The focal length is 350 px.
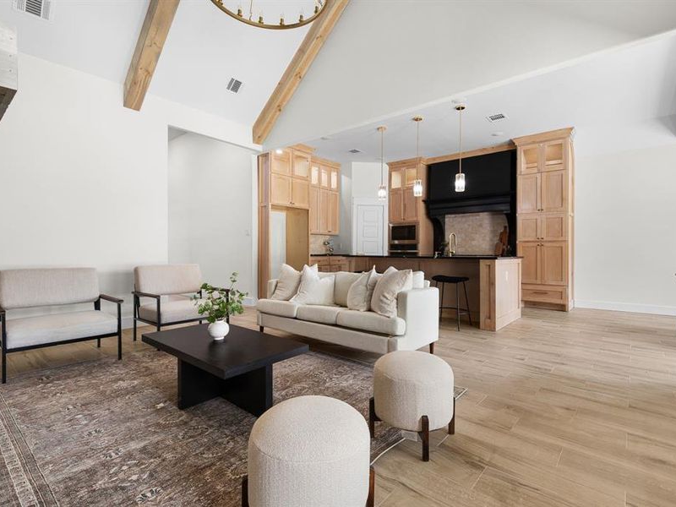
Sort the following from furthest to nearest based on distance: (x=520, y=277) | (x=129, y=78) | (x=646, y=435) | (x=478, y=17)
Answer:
1. (x=520, y=277)
2. (x=129, y=78)
3. (x=478, y=17)
4. (x=646, y=435)

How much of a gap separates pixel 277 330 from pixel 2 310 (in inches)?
102

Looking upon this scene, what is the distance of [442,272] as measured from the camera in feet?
17.7

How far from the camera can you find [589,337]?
164 inches

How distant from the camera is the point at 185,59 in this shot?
4583 mm

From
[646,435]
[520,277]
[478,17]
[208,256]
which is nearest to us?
[646,435]

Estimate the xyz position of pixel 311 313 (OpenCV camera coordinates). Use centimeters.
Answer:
(-27, 63, 367)

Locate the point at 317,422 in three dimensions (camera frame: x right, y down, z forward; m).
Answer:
(-0.08, 0.65, 1.35)

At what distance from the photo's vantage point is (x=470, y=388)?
2678 mm

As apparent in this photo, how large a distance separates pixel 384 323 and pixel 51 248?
3893 millimetres

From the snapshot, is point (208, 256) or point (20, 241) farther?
point (208, 256)

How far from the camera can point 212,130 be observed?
18.1 feet

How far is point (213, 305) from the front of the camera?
2.55 m

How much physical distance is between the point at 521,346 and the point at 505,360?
2.00 feet

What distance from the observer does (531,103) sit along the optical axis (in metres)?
4.75

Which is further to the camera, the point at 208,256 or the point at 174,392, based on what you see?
the point at 208,256

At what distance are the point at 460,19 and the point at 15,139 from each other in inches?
193

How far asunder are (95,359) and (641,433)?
438 cm

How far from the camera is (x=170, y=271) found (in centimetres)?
448

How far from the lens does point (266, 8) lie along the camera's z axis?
4.40 metres

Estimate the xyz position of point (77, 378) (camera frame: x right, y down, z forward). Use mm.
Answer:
(-2131, 1028, 2930)

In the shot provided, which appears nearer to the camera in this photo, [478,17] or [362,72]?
[478,17]

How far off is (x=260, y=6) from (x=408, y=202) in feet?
15.2
